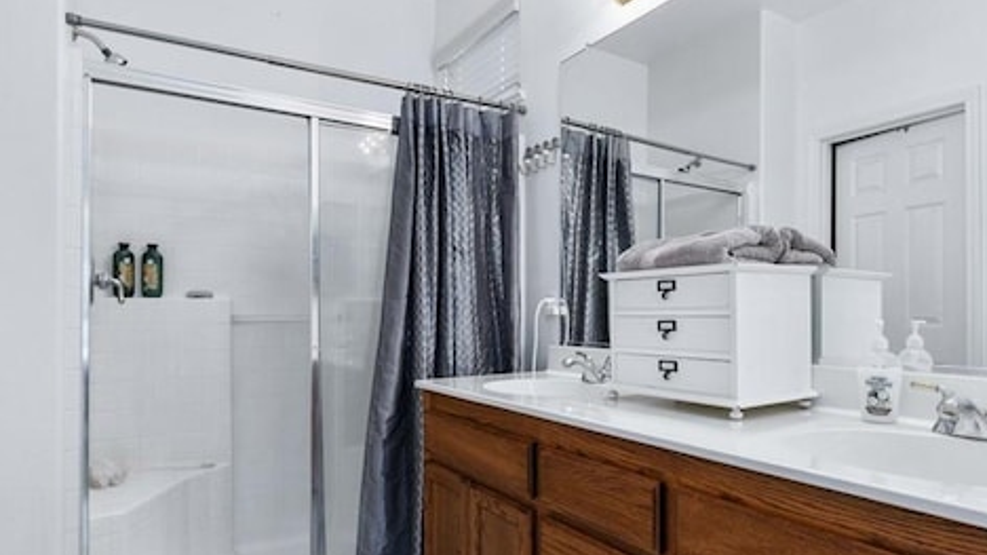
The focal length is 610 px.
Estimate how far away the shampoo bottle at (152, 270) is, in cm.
260.9
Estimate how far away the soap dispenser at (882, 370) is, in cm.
121.9
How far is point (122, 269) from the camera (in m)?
2.56
